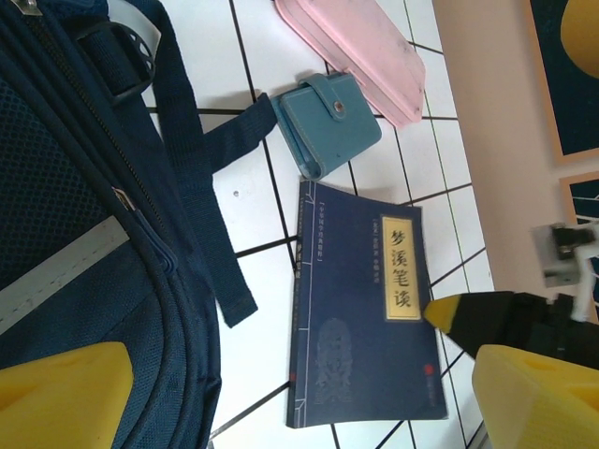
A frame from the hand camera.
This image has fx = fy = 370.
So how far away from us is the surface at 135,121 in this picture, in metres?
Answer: 0.180 m
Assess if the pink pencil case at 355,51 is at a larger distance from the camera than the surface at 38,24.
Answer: yes
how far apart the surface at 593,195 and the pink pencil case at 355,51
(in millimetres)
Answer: 411 mm
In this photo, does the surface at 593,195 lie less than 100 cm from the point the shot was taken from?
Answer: yes
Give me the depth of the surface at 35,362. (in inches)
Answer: 3.1 in
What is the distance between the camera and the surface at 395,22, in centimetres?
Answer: 45.8 cm
